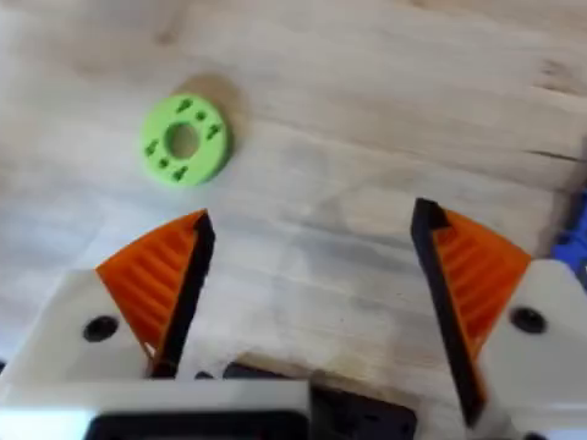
- distance camera to the point at (199, 49): 47.5 centimetres
- the point at (76, 91) depth (from camera): 48.6 centimetres
- direct distance the point at (498, 44)–the point at (199, 49): 30.9 centimetres
- camera depth of the point at (410, 27): 45.6 centimetres
- lens-to-point at (498, 44) distance: 44.8 centimetres
- the point at (220, 372) camera distance: 47.2 centimetres
- depth reading for the point at (289, 370): 46.6 centimetres
